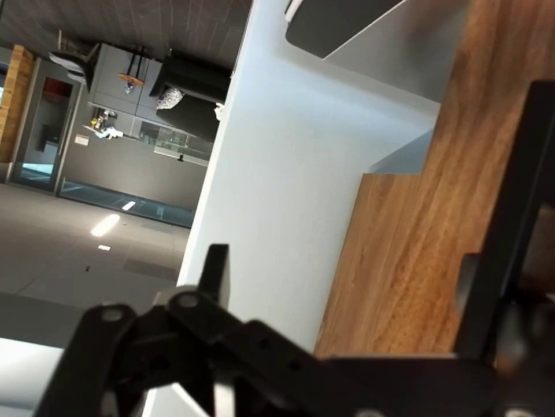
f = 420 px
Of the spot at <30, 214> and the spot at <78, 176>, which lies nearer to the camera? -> spot at <30, 214>
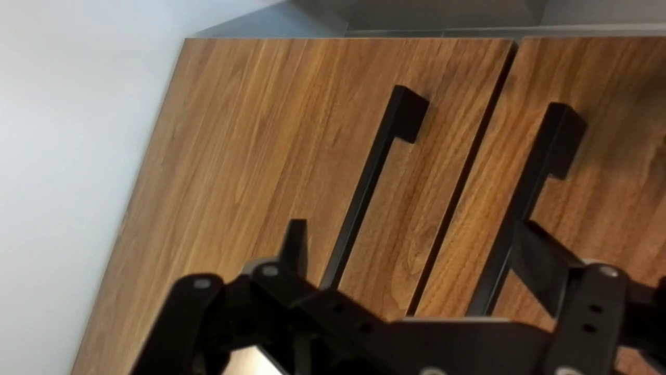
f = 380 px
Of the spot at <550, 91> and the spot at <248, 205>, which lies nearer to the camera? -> spot at <550, 91>
